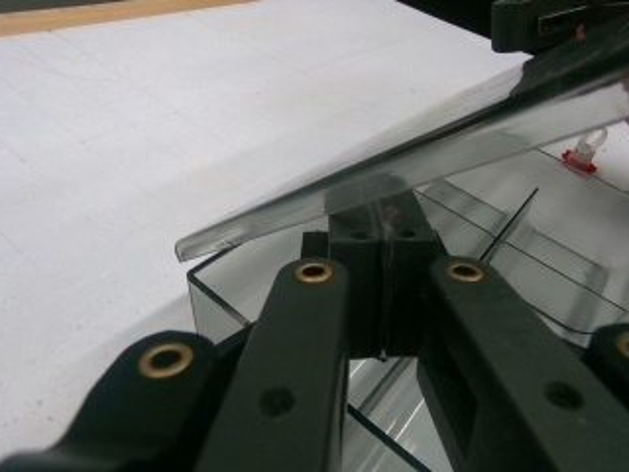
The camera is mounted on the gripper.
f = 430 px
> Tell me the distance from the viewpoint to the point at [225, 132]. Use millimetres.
268 millimetres
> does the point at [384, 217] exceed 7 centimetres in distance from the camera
yes
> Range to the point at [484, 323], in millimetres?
63 millimetres
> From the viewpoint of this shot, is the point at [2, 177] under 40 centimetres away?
yes
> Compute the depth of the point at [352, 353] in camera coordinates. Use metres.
0.088 metres
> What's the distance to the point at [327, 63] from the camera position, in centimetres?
37.6 centimetres
